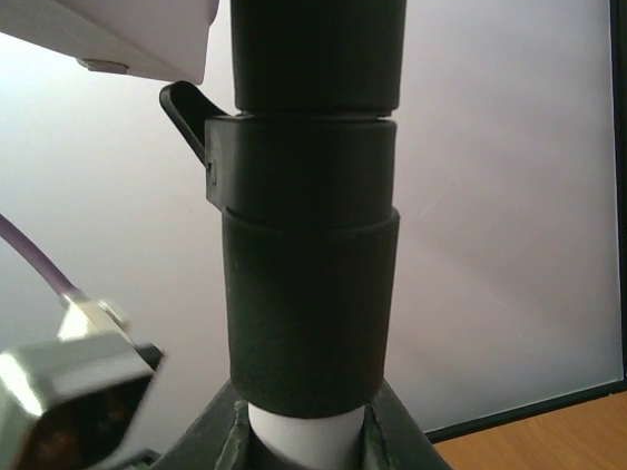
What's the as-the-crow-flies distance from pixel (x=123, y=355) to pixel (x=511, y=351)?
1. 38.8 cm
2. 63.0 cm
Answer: 2. 63.0 cm
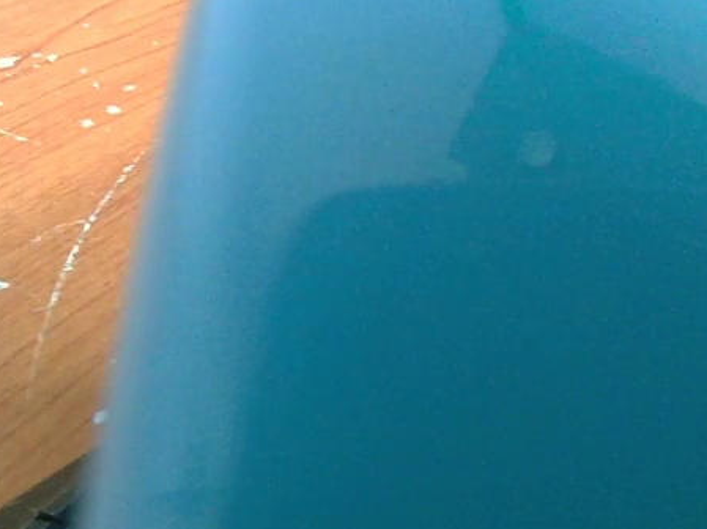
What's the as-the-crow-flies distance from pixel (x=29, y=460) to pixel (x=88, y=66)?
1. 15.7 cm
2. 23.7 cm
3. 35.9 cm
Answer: 1. 15.7 cm
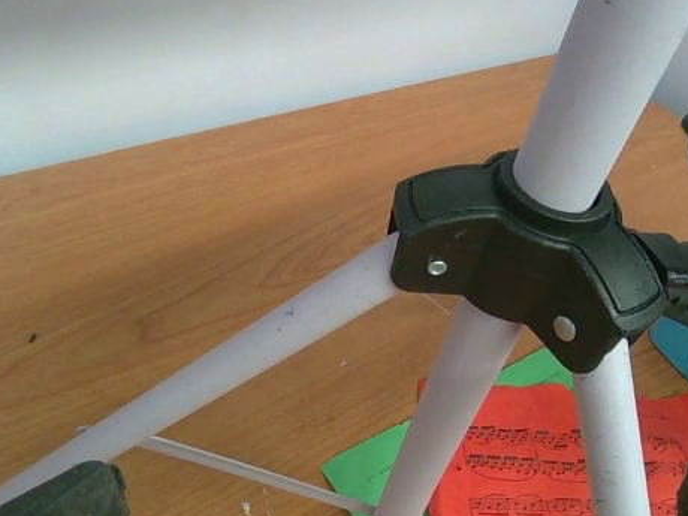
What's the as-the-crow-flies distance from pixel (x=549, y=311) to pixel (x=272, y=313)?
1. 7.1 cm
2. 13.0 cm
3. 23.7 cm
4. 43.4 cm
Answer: 1. 7.1 cm
